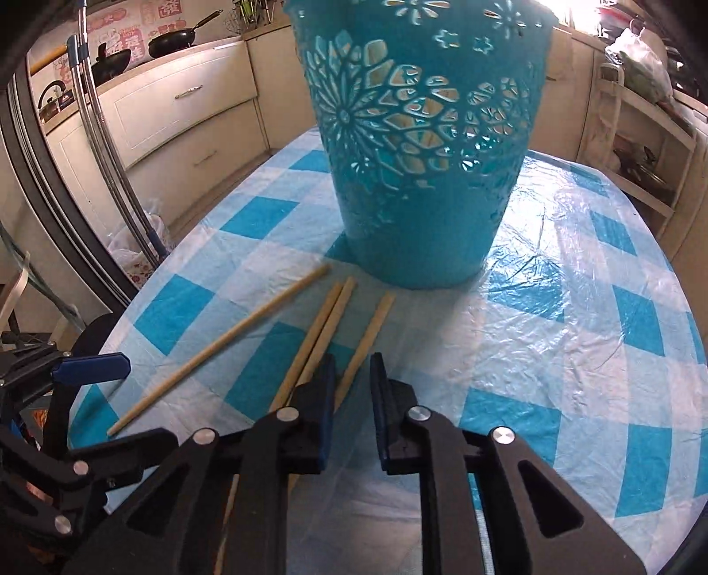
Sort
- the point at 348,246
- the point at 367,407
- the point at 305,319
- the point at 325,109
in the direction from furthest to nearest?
the point at 348,246
the point at 305,319
the point at 367,407
the point at 325,109

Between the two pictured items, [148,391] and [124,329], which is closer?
[148,391]

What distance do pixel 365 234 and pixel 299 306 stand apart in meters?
0.057

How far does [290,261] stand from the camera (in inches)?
7.21

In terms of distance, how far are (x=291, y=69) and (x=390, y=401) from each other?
1.343 metres

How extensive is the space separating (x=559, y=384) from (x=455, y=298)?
3.16 inches

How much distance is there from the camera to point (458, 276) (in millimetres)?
150

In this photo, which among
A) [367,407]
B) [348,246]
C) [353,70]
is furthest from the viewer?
[348,246]

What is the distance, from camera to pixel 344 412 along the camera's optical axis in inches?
4.57

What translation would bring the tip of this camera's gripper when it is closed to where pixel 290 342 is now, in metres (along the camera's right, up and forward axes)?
(-0.035, 0.011, 0.013)

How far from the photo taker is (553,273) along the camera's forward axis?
15.5cm

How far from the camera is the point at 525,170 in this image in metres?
0.248

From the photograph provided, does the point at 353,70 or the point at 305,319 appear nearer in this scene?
the point at 353,70

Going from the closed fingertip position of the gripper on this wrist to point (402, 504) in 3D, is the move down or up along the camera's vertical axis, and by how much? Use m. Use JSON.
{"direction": "down", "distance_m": 0.049}

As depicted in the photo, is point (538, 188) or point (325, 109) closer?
point (325, 109)

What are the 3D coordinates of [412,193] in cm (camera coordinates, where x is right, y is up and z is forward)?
(2.4, 4.2, 10.5)

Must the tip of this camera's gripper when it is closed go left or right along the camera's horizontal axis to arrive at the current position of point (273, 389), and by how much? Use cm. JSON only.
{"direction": "left", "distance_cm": 4.1}

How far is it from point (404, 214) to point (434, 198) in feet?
0.054

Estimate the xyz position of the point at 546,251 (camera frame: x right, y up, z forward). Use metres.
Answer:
(0.147, 0.034, 0.168)

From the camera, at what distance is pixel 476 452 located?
64 mm

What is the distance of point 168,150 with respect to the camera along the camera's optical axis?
77.8 centimetres

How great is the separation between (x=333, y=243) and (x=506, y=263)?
0.123 metres

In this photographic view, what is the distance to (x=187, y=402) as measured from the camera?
121mm

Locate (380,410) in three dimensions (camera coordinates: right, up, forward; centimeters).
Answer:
(0.9, -3.7, 8.2)

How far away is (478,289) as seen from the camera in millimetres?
153

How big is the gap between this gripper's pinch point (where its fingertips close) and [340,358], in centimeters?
1.1

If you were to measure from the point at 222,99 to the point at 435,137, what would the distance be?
4.259 ft
